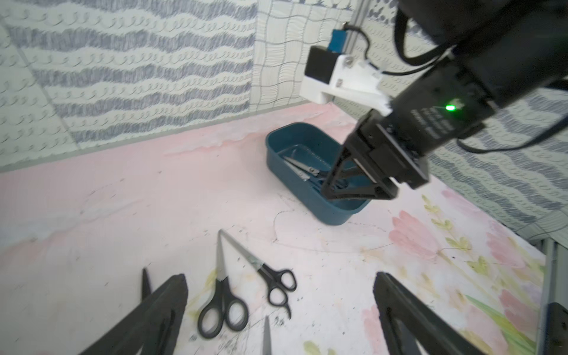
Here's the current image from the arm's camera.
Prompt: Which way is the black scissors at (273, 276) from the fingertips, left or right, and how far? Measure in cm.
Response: left by 1.1cm

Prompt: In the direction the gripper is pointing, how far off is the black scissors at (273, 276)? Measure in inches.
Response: 5.7in

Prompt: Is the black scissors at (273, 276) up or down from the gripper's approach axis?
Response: down

